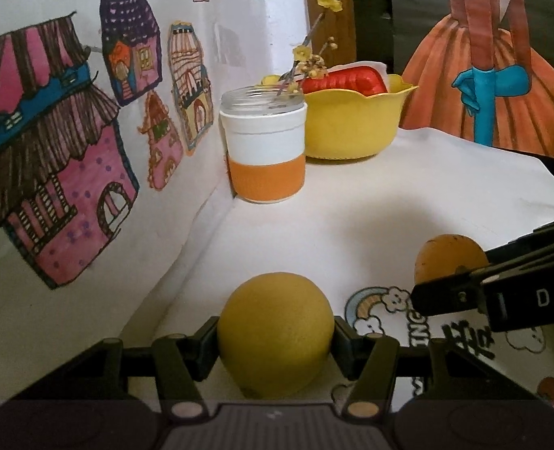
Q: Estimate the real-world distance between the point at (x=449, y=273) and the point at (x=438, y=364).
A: 3.2 inches.
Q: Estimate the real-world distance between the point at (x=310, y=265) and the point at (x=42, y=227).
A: 7.0 inches.
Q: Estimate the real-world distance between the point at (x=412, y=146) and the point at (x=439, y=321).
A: 12.6 inches.
